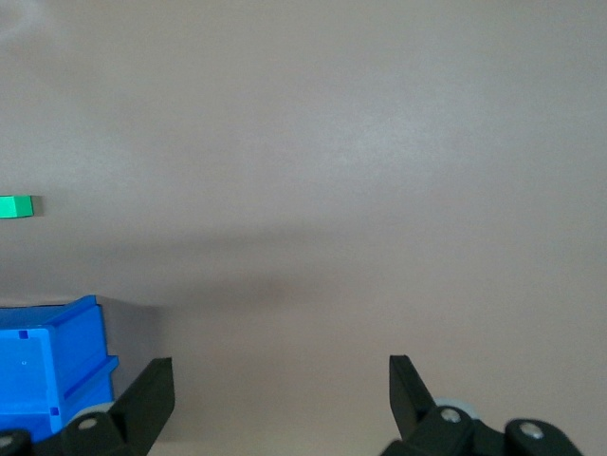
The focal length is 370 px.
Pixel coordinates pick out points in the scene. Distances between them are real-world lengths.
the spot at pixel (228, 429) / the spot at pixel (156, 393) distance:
63 centimetres
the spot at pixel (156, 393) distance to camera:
13 centimetres
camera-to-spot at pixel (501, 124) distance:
57 centimetres
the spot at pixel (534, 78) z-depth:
56 centimetres
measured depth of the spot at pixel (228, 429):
68 centimetres
